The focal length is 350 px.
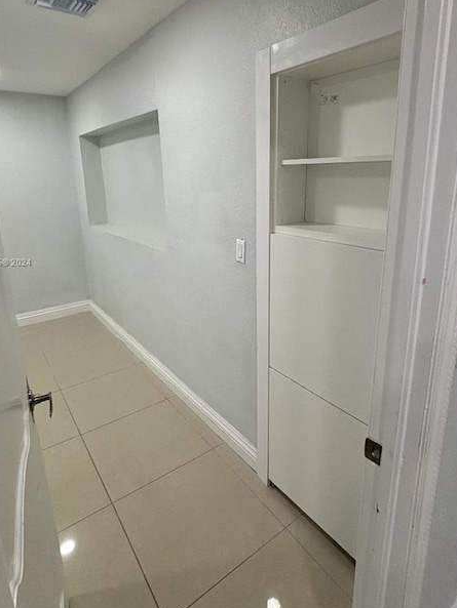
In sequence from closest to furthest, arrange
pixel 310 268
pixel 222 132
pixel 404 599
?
pixel 404 599 < pixel 310 268 < pixel 222 132

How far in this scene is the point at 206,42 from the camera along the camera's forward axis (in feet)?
4.99

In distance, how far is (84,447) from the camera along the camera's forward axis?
2.23 m

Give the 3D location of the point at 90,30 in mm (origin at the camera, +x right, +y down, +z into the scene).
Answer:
(-799, -1598, 1857)

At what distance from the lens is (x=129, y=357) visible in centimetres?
324

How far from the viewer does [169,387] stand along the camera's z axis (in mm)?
2759

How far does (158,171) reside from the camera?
9.07ft

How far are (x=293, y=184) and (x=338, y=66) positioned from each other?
449 millimetres

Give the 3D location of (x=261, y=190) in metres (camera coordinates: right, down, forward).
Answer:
(0.14, -0.49, 1.42)

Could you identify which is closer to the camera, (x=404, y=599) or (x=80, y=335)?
(x=404, y=599)

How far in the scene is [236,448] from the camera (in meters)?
2.13

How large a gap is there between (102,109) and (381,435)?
3000 millimetres

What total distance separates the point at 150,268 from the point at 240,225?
47.8 inches

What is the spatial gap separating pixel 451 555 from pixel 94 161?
387 cm

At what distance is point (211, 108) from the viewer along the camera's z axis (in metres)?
1.61

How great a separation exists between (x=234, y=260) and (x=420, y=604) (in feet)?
4.41

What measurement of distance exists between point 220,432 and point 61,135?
3355 millimetres

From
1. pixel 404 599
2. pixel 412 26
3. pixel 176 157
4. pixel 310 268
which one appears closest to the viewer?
pixel 412 26

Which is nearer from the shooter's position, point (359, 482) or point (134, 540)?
point (359, 482)

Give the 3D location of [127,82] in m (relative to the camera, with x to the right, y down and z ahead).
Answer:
(-0.69, -1.53, 2.23)

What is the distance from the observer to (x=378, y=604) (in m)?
1.02

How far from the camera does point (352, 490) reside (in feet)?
4.81
